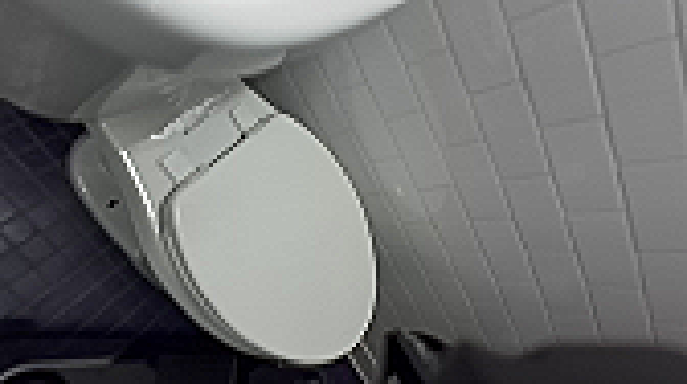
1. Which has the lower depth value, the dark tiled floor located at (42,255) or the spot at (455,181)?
the spot at (455,181)
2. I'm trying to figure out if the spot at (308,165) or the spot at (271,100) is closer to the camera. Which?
the spot at (308,165)
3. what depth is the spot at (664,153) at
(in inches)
17.5 inches
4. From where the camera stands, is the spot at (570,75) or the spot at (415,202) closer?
the spot at (570,75)
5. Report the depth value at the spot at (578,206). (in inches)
21.3 inches
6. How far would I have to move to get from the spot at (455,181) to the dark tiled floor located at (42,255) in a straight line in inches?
33.3 inches
